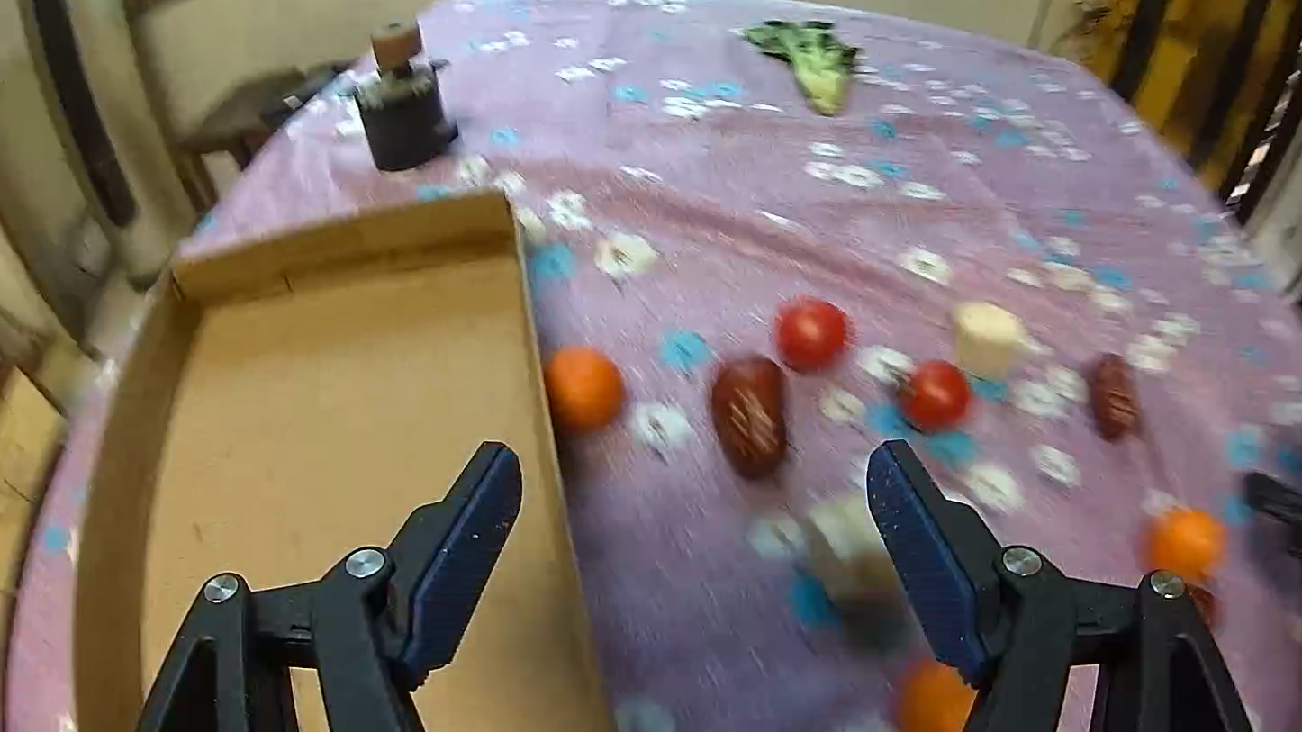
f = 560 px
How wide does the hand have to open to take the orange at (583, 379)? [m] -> I'd say 0.028 m.
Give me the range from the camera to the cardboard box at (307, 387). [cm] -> The cardboard box at (307, 387) sits about 20.4 cm away.
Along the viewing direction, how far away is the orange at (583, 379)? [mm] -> 197 mm.
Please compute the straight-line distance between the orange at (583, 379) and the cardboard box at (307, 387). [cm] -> They're about 13.4 cm apart.
